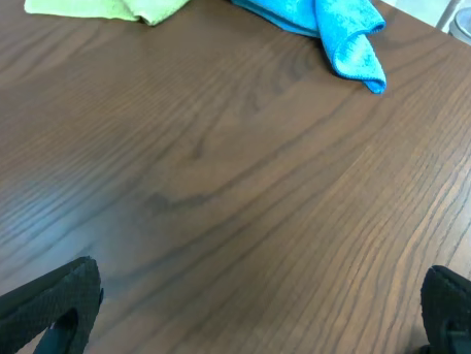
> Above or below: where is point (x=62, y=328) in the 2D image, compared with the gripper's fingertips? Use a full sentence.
Point (x=62, y=328) appears below the gripper's fingertips in the 2D image.
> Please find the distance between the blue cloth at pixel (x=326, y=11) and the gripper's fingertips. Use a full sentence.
The separation between the fingertips and the blue cloth at pixel (x=326, y=11) measures 32.4 cm.
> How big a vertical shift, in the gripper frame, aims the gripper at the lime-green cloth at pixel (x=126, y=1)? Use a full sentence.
Relative to where the jaws point in the wrist view, the lime-green cloth at pixel (x=126, y=1) is 8.5 cm up.
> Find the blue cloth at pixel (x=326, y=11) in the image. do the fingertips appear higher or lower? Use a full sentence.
The fingertips are lower in the image.
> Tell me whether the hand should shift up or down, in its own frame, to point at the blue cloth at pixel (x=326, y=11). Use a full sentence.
In the gripper's own frame, the vertical direction toward the blue cloth at pixel (x=326, y=11) is up.
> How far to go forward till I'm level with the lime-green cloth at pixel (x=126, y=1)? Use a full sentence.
In the gripper's forward direction, the gap from the tips to the lime-green cloth at pixel (x=126, y=1) measures 33.0 cm.
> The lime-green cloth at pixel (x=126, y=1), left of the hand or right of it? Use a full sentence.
To line up with the lime-green cloth at pixel (x=126, y=1), the gripper must shift left.
